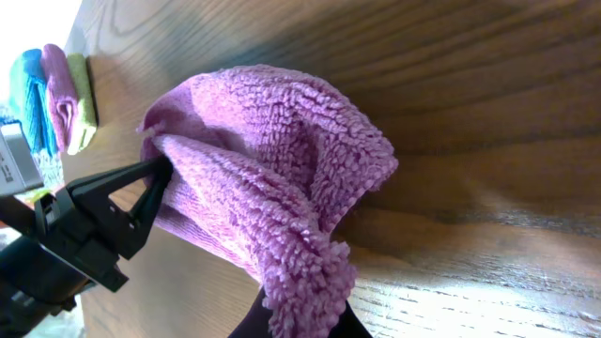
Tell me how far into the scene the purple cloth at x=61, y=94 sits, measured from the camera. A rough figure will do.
45cm

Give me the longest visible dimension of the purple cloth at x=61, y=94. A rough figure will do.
16cm

